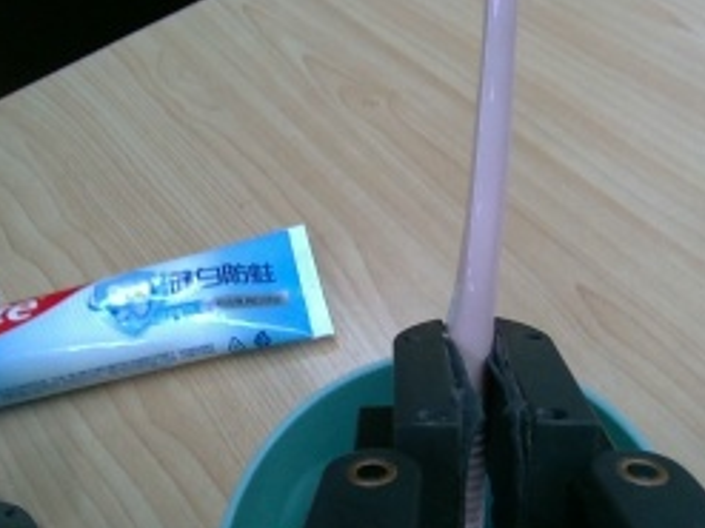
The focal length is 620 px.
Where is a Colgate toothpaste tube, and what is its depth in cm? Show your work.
Position in the image: (229, 301)
Edges: (53, 295), (76, 386)
Size in pixels = √((76 − 53)² + (386 − 295)²) = 94 px
Actual size ≈ 3.7 cm
Depth = focal length × actual size ÷ size in pixels = 620 × 3.7 ÷ 94 = 24.4 cm
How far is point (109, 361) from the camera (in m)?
0.238
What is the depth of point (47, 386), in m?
0.240
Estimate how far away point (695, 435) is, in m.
0.220
